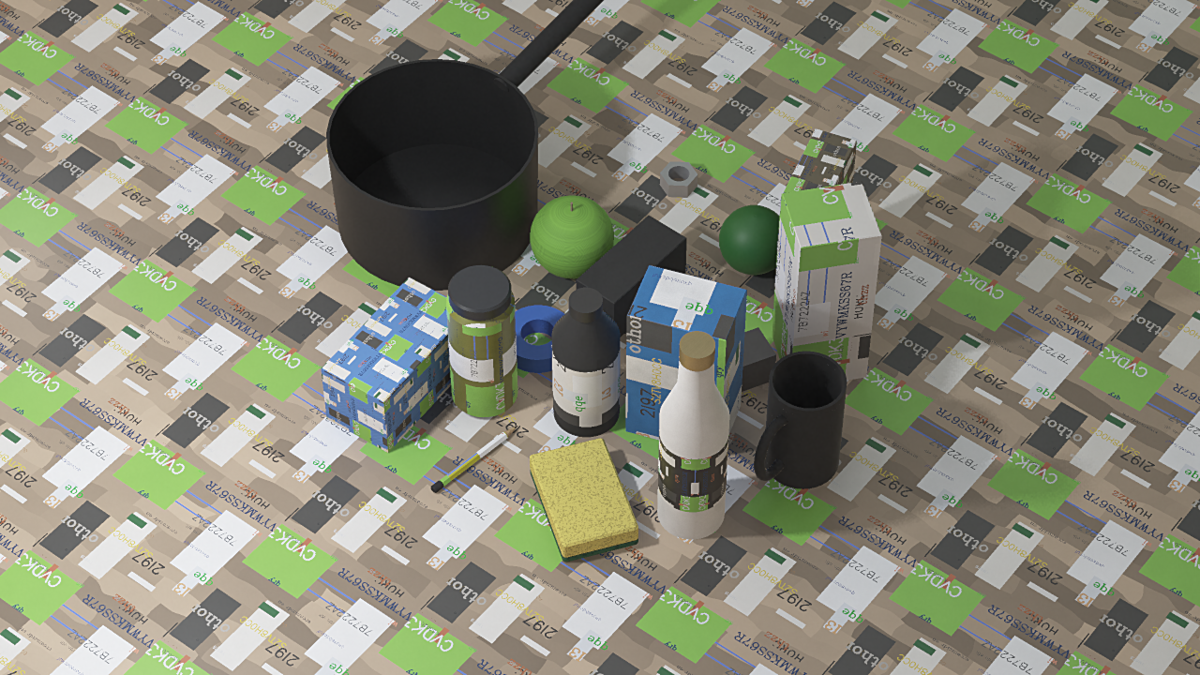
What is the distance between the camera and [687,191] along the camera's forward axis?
111.19 inches

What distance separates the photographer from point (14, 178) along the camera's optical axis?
284.8 centimetres

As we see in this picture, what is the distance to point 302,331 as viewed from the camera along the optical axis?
8.922 ft

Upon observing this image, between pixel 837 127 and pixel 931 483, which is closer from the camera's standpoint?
pixel 931 483

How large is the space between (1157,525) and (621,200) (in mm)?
618

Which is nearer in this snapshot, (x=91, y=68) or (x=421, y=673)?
(x=421, y=673)

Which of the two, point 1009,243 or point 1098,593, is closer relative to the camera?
point 1098,593

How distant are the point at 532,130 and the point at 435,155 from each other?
0.473ft

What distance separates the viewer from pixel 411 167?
285.2 centimetres

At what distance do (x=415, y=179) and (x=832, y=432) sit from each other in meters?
0.539

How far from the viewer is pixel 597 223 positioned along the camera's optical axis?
107.04 inches

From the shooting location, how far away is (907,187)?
2.840m

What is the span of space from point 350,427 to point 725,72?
1.927 feet

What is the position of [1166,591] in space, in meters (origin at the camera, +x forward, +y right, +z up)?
(2.525, 0.494, -0.221)

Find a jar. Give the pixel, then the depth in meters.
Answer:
[482,341], 2.563 meters

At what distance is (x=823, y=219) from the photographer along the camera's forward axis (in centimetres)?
254.6

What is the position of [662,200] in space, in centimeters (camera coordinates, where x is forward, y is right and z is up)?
(282.9, 6.1, 13.4)

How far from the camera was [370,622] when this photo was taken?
2.504 meters
